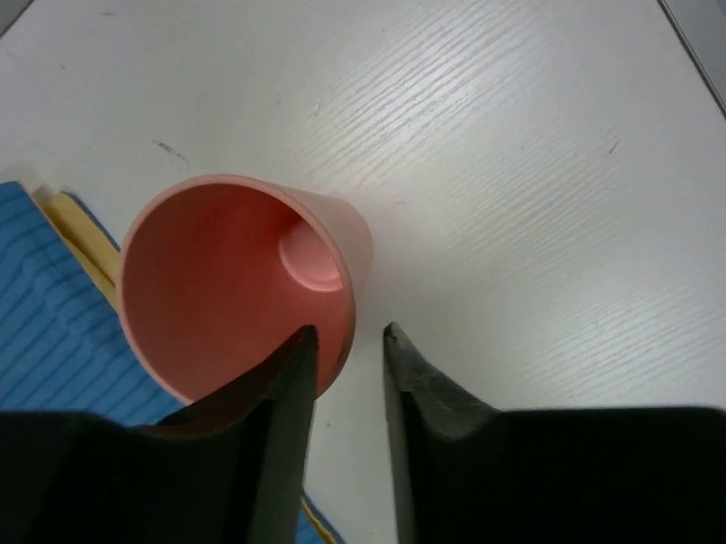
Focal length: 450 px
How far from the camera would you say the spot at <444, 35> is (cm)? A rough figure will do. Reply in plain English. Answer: The picture puts the spot at <444, 35> at a depth of 24 centimetres.
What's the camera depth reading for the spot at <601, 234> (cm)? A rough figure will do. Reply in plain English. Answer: The spot at <601, 234> lies at roughly 25 centimetres from the camera.
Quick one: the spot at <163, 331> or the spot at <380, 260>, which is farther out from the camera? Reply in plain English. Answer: In terms of distance to the camera, between the spot at <380, 260> and the spot at <163, 331> the larger belongs to the spot at <380, 260>.
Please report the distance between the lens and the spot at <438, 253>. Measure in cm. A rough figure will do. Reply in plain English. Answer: In camera coordinates, the spot at <438, 253> has a depth of 27 centimetres.
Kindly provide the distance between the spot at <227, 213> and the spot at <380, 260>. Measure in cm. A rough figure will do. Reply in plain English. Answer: Taking depth into account, the spot at <227, 213> and the spot at <380, 260> are 10 centimetres apart.
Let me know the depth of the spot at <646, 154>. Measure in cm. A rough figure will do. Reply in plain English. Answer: The spot at <646, 154> lies at roughly 24 centimetres from the camera.
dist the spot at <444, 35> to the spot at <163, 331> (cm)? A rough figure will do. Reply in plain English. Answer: distance from the spot at <444, 35> to the spot at <163, 331> is roughly 20 centimetres
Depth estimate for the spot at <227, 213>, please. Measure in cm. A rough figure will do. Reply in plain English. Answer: In camera coordinates, the spot at <227, 213> has a depth of 20 centimetres.
